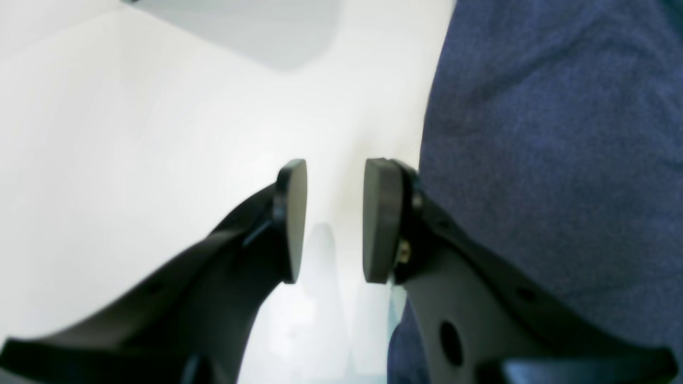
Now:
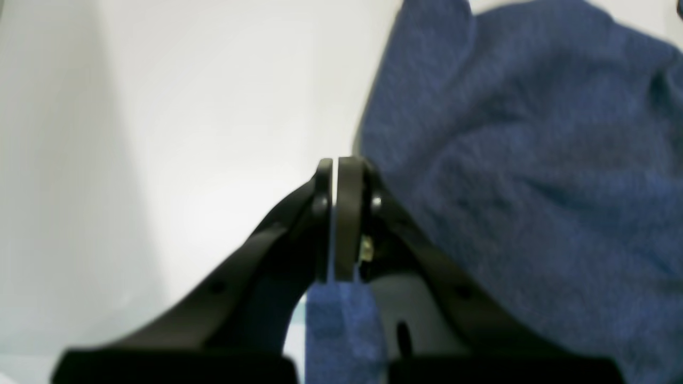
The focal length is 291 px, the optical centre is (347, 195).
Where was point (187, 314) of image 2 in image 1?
on the gripper
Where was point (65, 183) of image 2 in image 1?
out of view
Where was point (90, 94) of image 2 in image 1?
out of view
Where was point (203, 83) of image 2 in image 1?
out of view
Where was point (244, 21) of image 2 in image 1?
out of view
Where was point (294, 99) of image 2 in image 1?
out of view
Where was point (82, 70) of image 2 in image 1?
out of view
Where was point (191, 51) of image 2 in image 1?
out of view
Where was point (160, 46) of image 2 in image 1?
out of view
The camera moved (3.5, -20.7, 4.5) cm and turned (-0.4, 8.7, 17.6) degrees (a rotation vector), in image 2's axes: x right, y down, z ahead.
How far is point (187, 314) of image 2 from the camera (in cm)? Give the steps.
Match in image 1: it moves with the camera, so can't triangulate
Depth by eye ≈ 5.4 cm
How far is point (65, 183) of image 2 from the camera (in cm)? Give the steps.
Match in image 1: out of view, so can't triangulate
Depth by eye ≈ 18.0 cm
